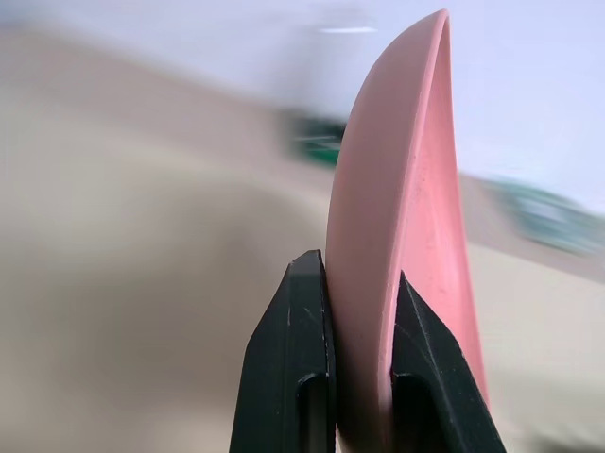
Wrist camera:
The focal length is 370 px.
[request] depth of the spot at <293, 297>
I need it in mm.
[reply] 70 millimeters
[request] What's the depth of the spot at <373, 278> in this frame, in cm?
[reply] 6 centimeters
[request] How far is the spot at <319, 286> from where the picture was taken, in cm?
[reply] 7 centimeters
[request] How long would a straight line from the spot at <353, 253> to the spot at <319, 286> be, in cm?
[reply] 1 centimeter
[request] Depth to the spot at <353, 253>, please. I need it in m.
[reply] 0.07 meters
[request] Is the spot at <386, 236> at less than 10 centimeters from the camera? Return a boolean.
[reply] true
